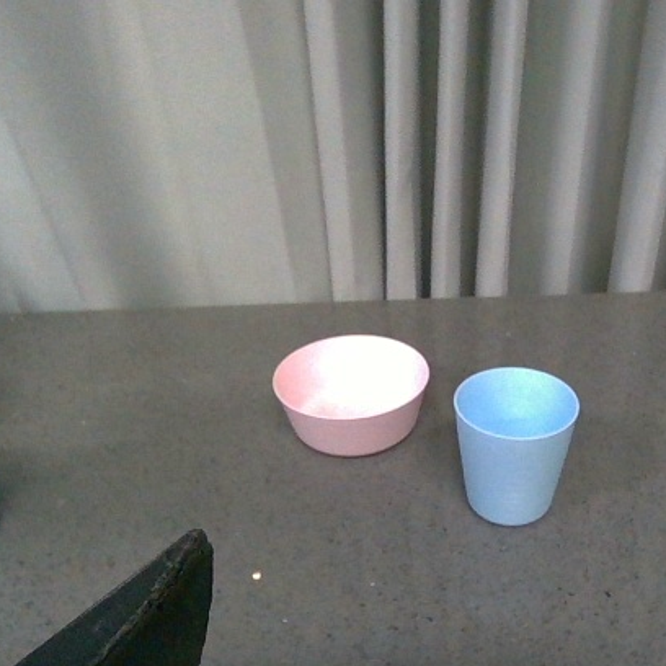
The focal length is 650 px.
Q: How wide is the cup seen at <516, 412>, for grasping purposes?
A: 66 mm
Q: What length does the cup seen at <516, 412> have?
A: 104 mm
Q: From the camera's point of view, which is nearer: the round pink bowl or the cup seen at <516, 412>?
A: the cup
